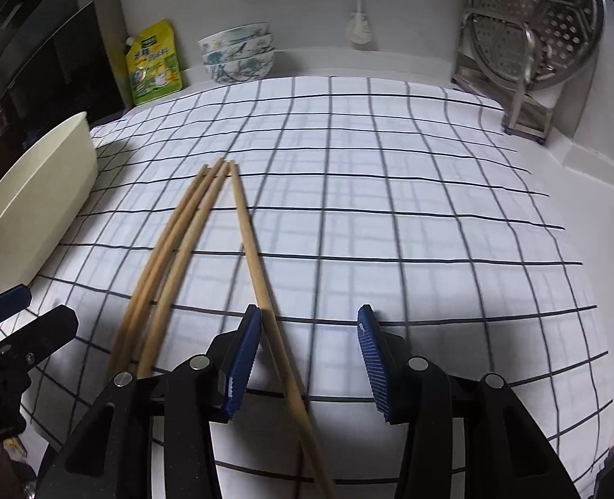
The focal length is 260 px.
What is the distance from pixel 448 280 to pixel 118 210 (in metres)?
0.267

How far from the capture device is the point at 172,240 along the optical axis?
16.3 cm

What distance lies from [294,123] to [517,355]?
28.0 centimetres

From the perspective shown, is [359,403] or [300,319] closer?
[359,403]

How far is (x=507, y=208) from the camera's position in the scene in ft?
0.540

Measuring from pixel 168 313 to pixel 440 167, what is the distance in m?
0.232

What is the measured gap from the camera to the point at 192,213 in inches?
7.10

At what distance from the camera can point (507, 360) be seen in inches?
3.97

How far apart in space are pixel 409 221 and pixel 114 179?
299 millimetres

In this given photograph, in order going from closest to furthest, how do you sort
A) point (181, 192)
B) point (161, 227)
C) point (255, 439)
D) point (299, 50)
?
1. point (255, 439)
2. point (161, 227)
3. point (181, 192)
4. point (299, 50)

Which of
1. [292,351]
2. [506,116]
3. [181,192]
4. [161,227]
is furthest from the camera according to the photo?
[506,116]

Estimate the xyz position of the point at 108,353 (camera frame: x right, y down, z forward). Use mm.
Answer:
(-120, 62, 117)

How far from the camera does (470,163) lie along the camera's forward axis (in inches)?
7.90

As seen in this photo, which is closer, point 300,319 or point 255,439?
point 255,439

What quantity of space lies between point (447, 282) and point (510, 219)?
9.0 cm

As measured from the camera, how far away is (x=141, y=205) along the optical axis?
0.645 ft

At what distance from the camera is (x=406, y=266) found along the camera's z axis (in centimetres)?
14.4

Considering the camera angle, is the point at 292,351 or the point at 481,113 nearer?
the point at 292,351

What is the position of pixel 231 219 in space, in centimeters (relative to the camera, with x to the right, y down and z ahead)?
(-5.2, -2.1, 17.6)

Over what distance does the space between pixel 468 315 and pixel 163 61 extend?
621mm

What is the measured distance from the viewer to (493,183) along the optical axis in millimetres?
182

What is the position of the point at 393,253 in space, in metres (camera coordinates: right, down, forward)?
(0.051, 0.002, 0.150)

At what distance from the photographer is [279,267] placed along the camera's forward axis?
0.490 ft
